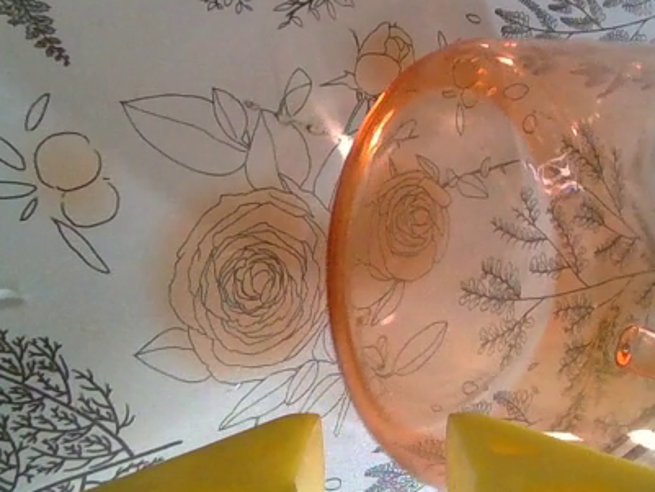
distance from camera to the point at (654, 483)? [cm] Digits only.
7

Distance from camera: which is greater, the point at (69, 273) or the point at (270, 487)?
point at (69, 273)

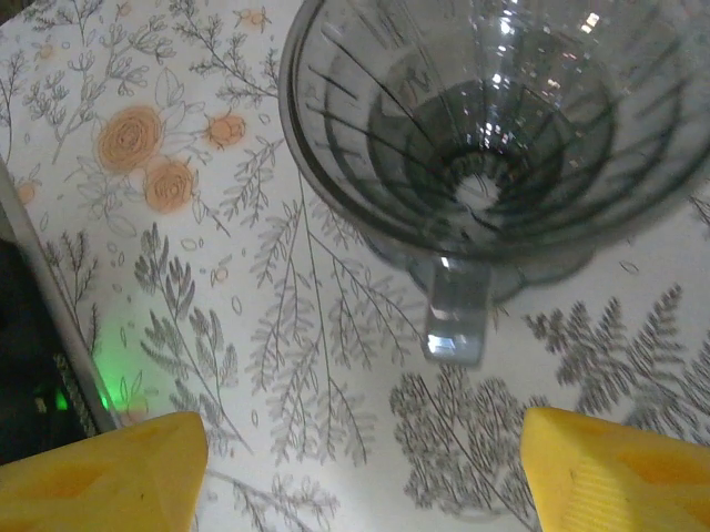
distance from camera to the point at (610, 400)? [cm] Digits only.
15

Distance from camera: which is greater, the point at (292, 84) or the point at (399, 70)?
point at (399, 70)

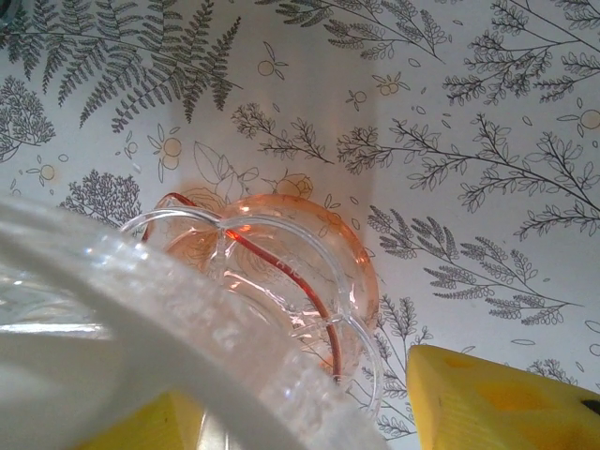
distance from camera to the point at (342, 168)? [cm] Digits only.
19

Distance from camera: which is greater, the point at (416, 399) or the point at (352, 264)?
point at (352, 264)

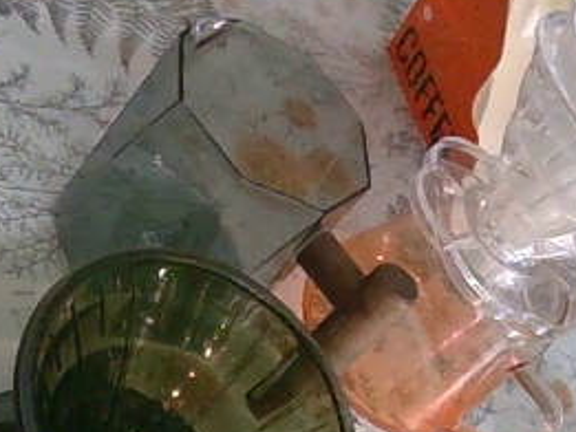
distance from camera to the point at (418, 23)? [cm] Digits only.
55

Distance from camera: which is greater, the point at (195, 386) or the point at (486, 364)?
point at (486, 364)

